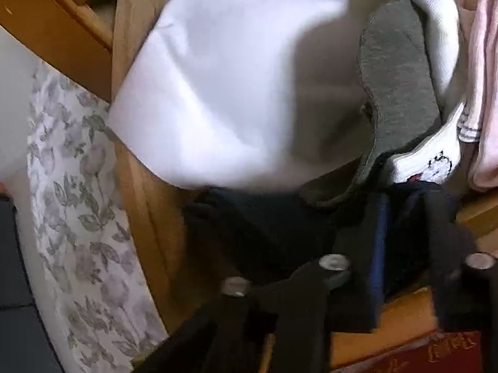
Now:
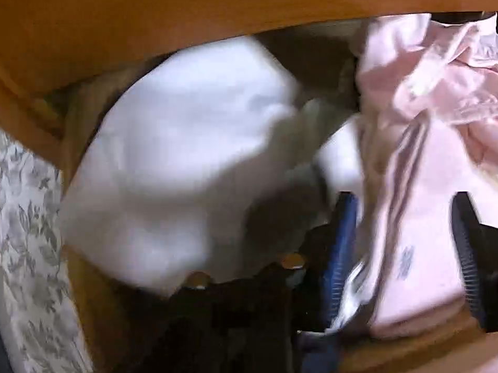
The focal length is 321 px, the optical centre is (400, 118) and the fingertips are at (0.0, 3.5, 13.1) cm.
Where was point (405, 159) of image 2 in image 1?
out of view
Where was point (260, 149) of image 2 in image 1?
[340, 12]
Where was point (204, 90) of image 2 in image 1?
out of view
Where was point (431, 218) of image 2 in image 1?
out of view
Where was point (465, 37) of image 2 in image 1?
out of view
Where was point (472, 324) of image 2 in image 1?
out of view
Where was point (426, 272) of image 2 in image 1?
out of view
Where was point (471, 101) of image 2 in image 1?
out of view
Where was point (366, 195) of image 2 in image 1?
[459, 32]
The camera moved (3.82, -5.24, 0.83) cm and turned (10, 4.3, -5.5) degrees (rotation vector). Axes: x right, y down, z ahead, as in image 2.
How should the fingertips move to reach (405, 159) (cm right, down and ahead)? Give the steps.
In image 1: out of view, so can't triangulate
Depth by eye ≈ 14.6 cm
Right of the camera = (x - centre x) * depth / focal length = (405 - 400) * 14.6 / 321 = 0.2 cm
Down from the camera = (y - centre y) * depth / focal length = (159 - 118) * 14.6 / 321 = 1.9 cm
From the fingertips = (right, down, depth) - fingertips = (0.2, 1.9, 14.6) - (0.0, 3.5, 13.1) = (0.2, -1.6, 1.5) cm
If I closed now, would that point be between the fingertips? no
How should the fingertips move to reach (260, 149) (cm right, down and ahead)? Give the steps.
In image 1: (340, 12)
Lens distortion: too large to triangulate
Depth by eye ≈ 17.3 cm
Right of the camera ≈ -8.2 cm
Down from the camera ≈ 1.8 cm
From the fingertips = (right, down, depth) - fingertips = (-8.2, 1.8, 17.3) - (0.0, 3.5, 13.1) = (-8.2, -1.7, 4.2) cm
If I closed now, would that point be between the fingertips? no
